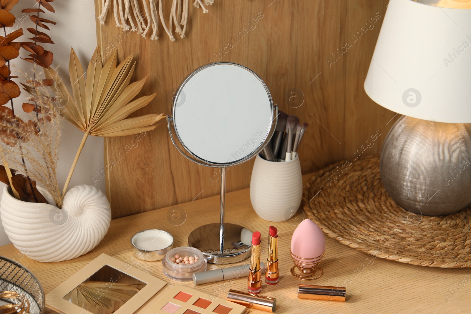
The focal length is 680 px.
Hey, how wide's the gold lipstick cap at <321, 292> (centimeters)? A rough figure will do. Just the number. 2
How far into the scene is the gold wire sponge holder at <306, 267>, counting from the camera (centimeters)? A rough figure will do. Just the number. 92
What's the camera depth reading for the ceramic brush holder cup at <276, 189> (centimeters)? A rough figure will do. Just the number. 103
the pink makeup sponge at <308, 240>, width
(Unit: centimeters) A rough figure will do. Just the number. 5
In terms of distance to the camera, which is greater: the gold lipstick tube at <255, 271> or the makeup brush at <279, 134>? makeup brush
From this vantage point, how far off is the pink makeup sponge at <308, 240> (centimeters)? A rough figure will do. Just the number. 91
